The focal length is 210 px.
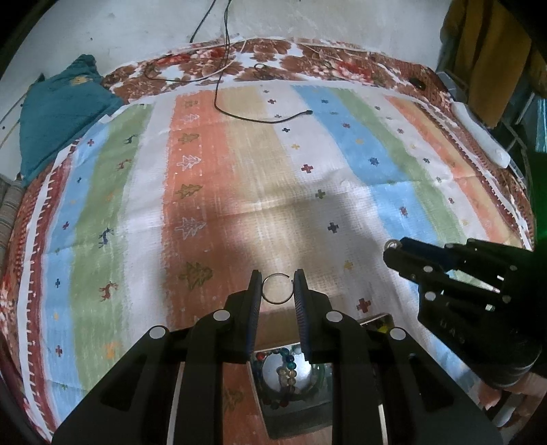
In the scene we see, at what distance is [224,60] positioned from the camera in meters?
0.545

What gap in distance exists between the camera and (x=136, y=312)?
20.0 centimetres

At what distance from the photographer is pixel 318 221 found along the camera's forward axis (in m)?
0.291

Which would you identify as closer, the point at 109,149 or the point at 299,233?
the point at 299,233

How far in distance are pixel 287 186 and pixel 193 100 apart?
351 mm

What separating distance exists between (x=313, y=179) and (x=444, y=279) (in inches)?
10.21

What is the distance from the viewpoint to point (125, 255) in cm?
23.3

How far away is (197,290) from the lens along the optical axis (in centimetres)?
22.6

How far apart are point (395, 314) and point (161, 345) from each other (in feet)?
0.897

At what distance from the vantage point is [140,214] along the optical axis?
263mm

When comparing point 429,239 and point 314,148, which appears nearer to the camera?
point 429,239

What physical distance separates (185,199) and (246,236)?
11.0 cm

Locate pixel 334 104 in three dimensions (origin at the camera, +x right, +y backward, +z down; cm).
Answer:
(15.1, -47.1, -31.9)

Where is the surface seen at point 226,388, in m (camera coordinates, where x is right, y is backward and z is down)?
(-0.055, -0.172, 0.176)

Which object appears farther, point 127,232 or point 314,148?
point 314,148

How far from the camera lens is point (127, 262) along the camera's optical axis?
22.9cm

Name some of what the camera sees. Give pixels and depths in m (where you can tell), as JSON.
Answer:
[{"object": "striped bedcover", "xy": [239, 164], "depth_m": 0.332}, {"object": "white wall", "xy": [136, 27]}, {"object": "thin ring", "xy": [277, 288]}]

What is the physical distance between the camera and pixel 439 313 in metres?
0.076
